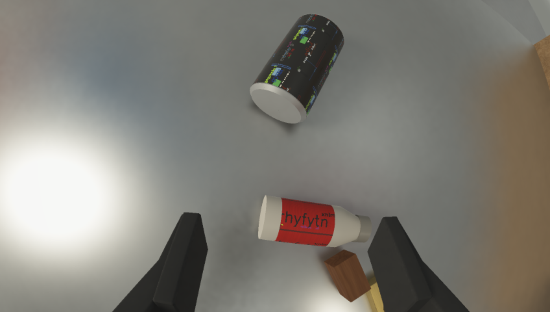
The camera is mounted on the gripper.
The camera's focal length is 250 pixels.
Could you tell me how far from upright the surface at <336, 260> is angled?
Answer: 1°.
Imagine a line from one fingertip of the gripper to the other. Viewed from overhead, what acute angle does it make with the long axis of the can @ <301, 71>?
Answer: 64°.
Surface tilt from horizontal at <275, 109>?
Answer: 90°.
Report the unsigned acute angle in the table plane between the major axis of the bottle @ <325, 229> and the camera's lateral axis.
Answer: 9°.
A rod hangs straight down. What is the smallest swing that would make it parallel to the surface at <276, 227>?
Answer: 72°.
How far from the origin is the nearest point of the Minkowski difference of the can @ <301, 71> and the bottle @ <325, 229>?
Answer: 3.2 in.
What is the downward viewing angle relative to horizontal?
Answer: 76°.
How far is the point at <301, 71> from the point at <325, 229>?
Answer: 6.1 in.
